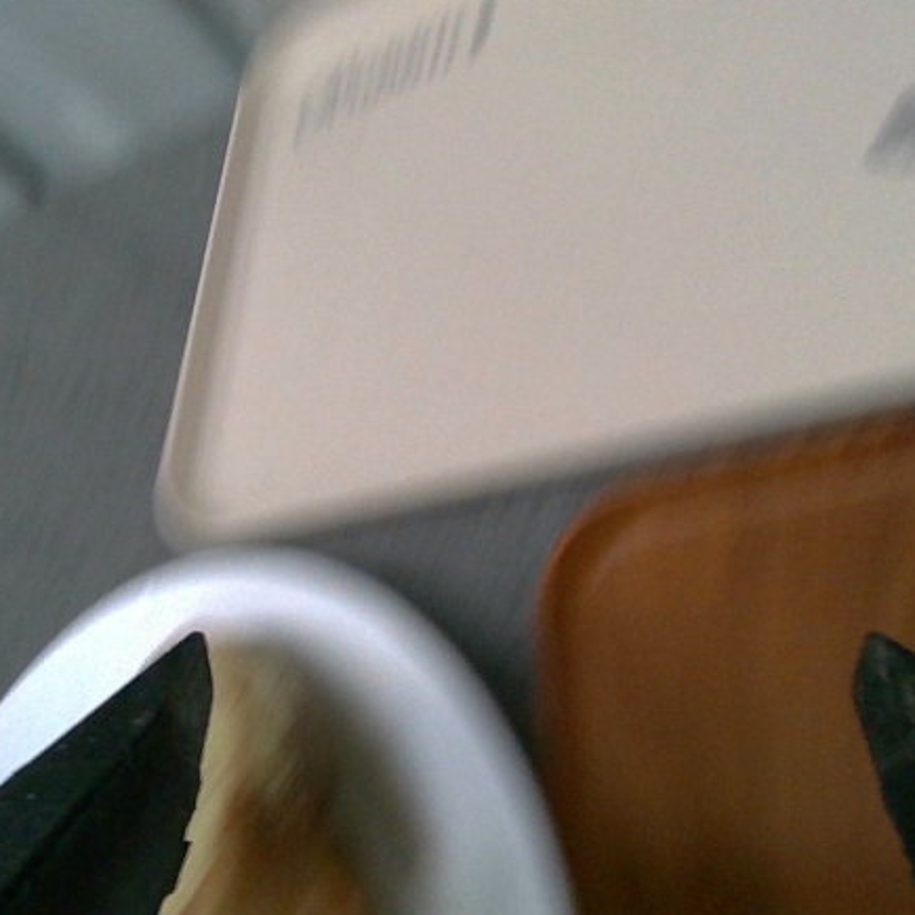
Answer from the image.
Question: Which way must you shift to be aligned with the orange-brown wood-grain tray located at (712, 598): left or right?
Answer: Right.

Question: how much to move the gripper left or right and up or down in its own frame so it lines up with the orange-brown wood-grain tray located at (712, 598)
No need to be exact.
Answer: Right 5 centimetres, then down 5 centimetres.

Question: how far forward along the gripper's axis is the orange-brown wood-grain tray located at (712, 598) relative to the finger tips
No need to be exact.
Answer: Approximately 7 centimetres.

